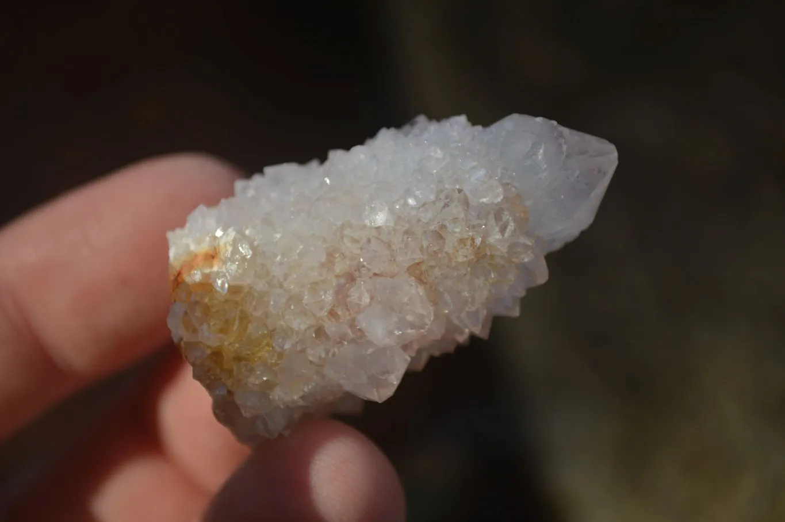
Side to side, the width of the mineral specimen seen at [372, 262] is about 2.0 cm.
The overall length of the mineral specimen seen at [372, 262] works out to 4.3 cm.
